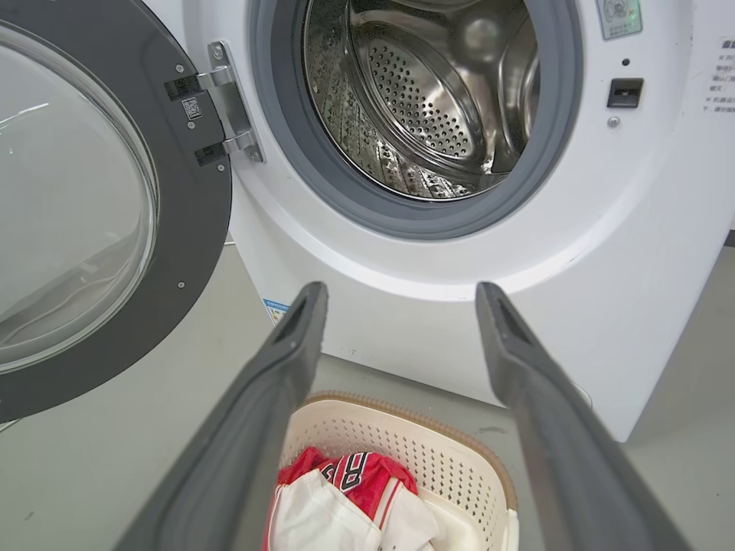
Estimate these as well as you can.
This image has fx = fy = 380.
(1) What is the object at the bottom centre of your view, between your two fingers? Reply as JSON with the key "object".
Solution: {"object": "basket"}
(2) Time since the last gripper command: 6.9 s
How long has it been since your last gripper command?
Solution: 6.9 seconds
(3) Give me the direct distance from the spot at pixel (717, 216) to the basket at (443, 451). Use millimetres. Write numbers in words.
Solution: Three hundred seventy-two millimetres.
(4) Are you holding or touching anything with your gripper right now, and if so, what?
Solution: No, the gripper is open and empty.
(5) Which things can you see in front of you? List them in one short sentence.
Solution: I can see a white washing machine with its round door open, and a cream basket holding red and white clothes on a grey floor.
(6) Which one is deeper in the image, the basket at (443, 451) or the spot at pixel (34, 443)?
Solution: The spot at pixel (34, 443).
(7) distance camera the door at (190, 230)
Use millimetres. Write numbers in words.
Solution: Four hundred seventy millimetres.
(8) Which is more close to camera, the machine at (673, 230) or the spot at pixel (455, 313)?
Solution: The machine at (673, 230).
